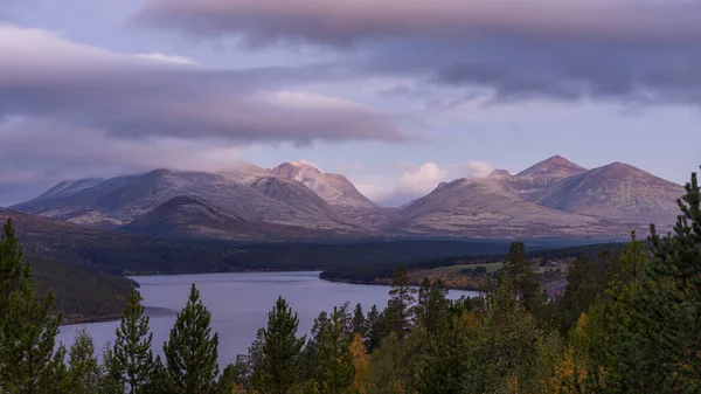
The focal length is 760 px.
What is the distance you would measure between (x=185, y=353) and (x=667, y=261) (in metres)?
33.6

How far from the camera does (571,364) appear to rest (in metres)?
50.4

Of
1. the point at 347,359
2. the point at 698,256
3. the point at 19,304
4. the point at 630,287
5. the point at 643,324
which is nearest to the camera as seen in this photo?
the point at 698,256

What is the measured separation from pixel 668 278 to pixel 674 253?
5.24m

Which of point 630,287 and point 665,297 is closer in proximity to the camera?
point 665,297

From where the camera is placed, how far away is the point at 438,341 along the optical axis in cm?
6250

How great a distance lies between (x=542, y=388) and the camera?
173 feet

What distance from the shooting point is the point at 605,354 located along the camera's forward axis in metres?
45.4

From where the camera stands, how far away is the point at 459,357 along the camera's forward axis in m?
61.5

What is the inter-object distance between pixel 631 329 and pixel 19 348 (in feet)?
124

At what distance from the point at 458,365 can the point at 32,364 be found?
3193cm

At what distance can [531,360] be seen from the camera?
193ft

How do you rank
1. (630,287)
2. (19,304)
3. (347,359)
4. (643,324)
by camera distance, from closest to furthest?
(643,324) → (19,304) → (630,287) → (347,359)

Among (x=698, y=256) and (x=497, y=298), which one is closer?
(x=698, y=256)

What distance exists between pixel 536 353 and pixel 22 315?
123 feet

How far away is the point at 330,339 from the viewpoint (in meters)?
67.0

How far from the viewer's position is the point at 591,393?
33531 millimetres

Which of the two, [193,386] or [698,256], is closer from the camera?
[698,256]

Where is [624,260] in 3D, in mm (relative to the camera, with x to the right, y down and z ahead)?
(21426, 4934, 59531)

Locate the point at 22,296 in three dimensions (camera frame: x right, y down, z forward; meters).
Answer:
(-20.30, 6.15, 47.16)

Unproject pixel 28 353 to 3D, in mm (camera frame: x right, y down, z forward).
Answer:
(-20058, 9756, 47438)

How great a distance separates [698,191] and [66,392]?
38.3 metres

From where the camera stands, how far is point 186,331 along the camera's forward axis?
53969 mm
